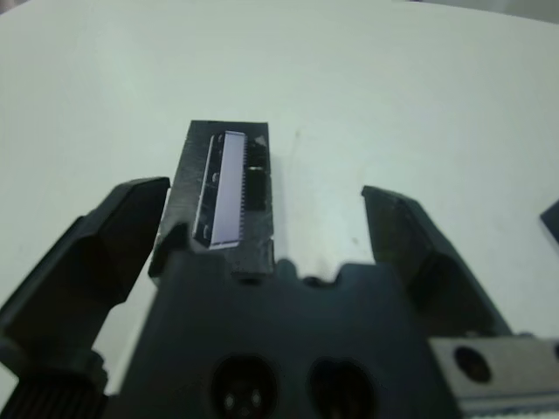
The point at (72, 164) has a depth from the camera of 19.0 centimeters.
Depth-wise, the point at (245, 24) exceeds the point at (487, 257) by 23.1 centimeters.
The depth at the point at (377, 15) is 43.7 centimeters.
Of the point at (505, 201) and the point at (67, 316), the more distant from the viewpoint is the point at (505, 201).
The depth at the point at (460, 226) is 16.3 centimeters.
The real-world distance between the point at (377, 15) and the point at (487, 257) is approximately 46.8 centimeters.
The distance from the point at (72, 164) to the point at (67, 316) is 16.8 centimeters.
Taking depth into account, the point at (245, 24) and the point at (505, 201) are 39.2 centimeters apart.
